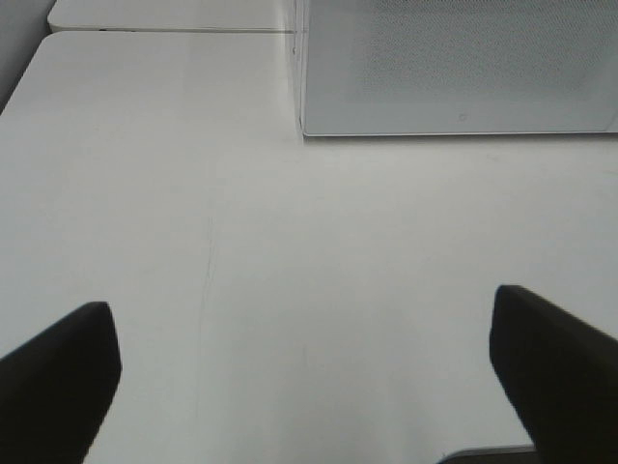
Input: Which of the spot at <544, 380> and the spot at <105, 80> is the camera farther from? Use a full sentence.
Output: As for the spot at <544, 380> and the spot at <105, 80>, the farther away is the spot at <105, 80>.
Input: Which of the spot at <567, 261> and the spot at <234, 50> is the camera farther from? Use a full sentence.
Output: As for the spot at <567, 261> and the spot at <234, 50>, the farther away is the spot at <234, 50>.
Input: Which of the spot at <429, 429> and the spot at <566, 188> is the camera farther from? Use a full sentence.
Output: As for the spot at <429, 429> and the spot at <566, 188>, the farther away is the spot at <566, 188>.
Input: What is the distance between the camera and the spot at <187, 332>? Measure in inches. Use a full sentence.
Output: The camera sees the spot at <187, 332> at a depth of 15.5 inches.
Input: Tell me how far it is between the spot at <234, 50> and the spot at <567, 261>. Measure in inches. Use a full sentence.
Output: The Euclidean distance from the spot at <234, 50> to the spot at <567, 261> measures 19.6 inches.
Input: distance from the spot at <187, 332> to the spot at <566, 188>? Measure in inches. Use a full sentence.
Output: The 3D distance between the spot at <187, 332> and the spot at <566, 188> comes to 16.4 inches.
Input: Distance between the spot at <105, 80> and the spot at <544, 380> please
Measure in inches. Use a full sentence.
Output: Measured in 3D, the distance from the spot at <105, 80> to the spot at <544, 380> is 25.1 inches.
